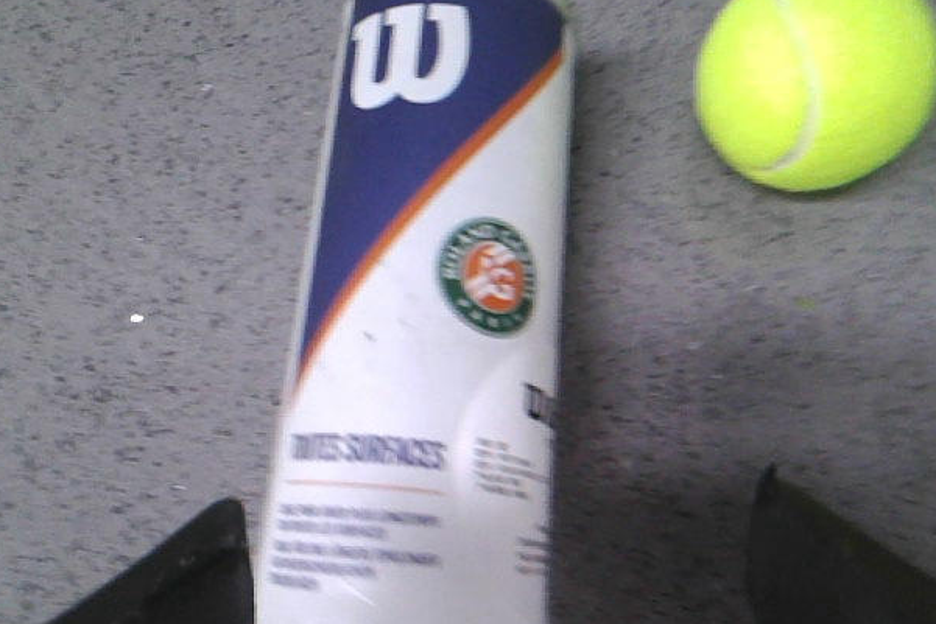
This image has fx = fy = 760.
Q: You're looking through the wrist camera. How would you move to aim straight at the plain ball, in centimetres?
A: 8.4cm right and 6.4cm up
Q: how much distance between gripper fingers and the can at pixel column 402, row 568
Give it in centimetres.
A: about 5.8cm
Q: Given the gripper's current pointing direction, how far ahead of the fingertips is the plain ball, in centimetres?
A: about 11.9cm
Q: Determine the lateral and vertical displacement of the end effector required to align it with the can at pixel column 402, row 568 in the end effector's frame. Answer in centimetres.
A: 2.1cm left and 3.5cm down
